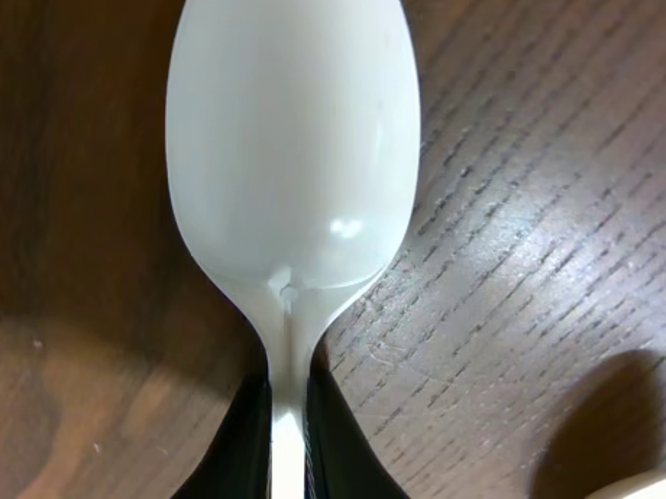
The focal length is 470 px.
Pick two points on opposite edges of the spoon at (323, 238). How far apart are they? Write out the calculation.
True size ≈ 3.3 cm
Edge pixels: (184, 238), (401, 238)
Size in the image = 401 - 184 = 217 px
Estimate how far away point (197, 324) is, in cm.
8.3
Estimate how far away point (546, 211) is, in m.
0.07
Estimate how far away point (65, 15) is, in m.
0.06
